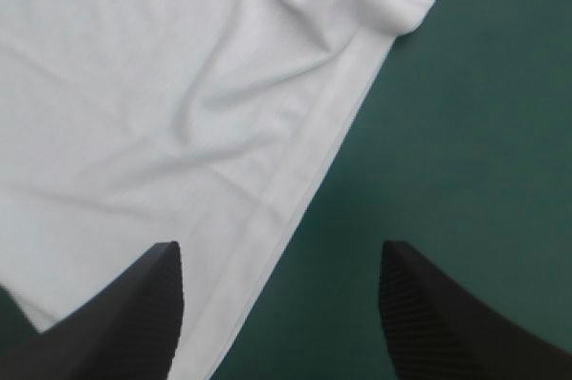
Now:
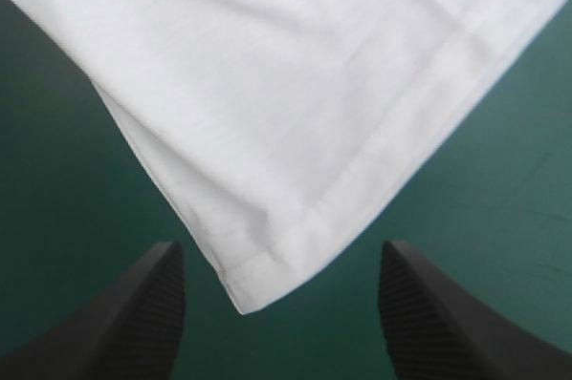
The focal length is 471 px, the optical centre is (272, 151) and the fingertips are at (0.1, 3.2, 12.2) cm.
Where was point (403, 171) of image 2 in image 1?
[242, 311]
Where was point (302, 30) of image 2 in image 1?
[153, 218]
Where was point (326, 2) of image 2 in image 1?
[168, 197]
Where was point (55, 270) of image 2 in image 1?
out of view
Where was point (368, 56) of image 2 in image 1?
[204, 230]
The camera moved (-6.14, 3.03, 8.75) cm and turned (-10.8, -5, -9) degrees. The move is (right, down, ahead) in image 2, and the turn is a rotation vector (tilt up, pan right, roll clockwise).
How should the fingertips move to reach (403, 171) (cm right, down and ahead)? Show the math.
Match in image 1: (242, 311)
Lens distortion: small
With the camera's turn undone = (242, 311) rotated by (10.8, 5, 9) degrees = (267, 214)
Parallax in x = 267 − 403 = -136 px
Pixels from centre = 267 − 272 = -5 px
Depth = (focal length × move right − pixels from centre × move ahead) ÷ parallax = (471 × (-6.14) − (-5) × 8.75) ÷ (-136) = (-2891.94 − (-43.75)) ÷ (-136) = -2848.19 ÷ (-136) = 20.9 cm
Right of the camera = (x − centre x) × depth ÷ focal length = (403 − 272) × 20.9 ÷ 471 = 5.8 cm
Down from the camera = (y − centre y) × depth ÷ focal length = (171 − 151) × 20.9 ÷ 471 = 0.9 cm
Offset = (right, down, depth) − fingertips = (5.8, 0.9, 20.9) − (0.1, 3.2, 12.2) = (5.7, -2.3, 8.7) cm
Between the fingers? no
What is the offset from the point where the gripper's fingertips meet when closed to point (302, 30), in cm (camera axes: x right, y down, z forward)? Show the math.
Match in image 1: (153, 218)
Lens distortion: small
With the camera's turn undone = (153, 218) rotated by (10.8, 5, 9) degrees = (194, 113)
Parallax in x = 194 − 302 = -108 px
Pixels from centre = 194 − 272 = -78 px
Depth = (focal length × move right − pixels from centre × move ahead) ÷ parallax = (471 × (-6.14) − (-78) × 8.75) ÷ (-108) = (-2891.94 − (-682.5)) ÷ (-108) = -2209.44 ÷ (-108) = 20.5 cm
Right of the camera = (x − centre x) × depth ÷ focal length = (302 − 272) × 20.5 ÷ 471 = 1.3 cm
Down from the camera = (y − centre y) × depth ÷ focal length = (30 − 151) × 20.5 ÷ 471 = -5.3 cm
Offset = (right, down, depth) − fingertips = (1.3, -5.3, 20.5) − (0.1, 3.2, 12.2) = (1.2, -8.5, 8.3) cm
Between the fingers? no
